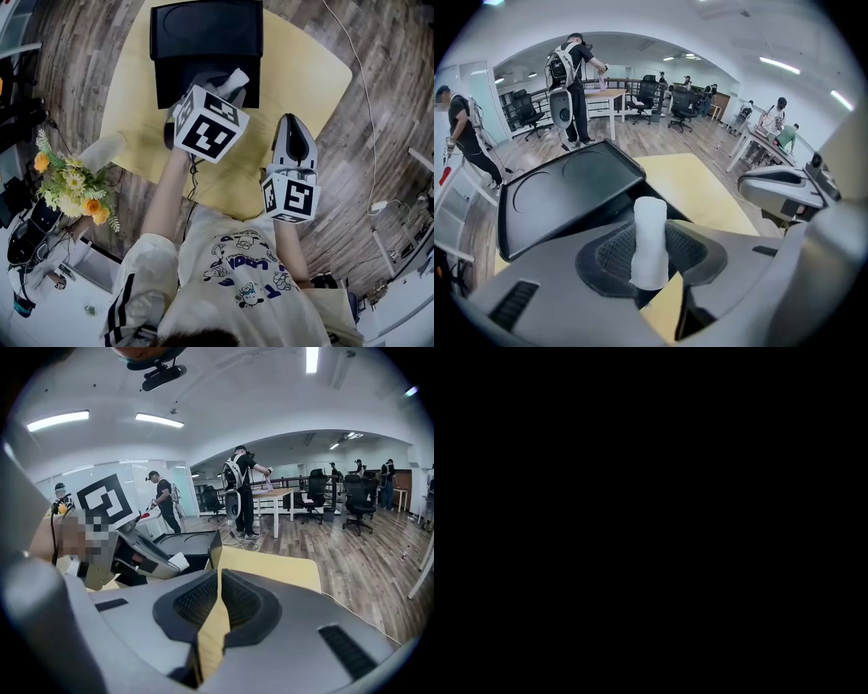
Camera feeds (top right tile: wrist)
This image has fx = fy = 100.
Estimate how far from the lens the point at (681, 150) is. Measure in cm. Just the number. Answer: 176.2
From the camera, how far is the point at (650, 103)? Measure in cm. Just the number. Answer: 218.4
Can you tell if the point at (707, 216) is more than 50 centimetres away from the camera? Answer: no
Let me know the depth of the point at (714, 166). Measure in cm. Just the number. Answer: 160.8
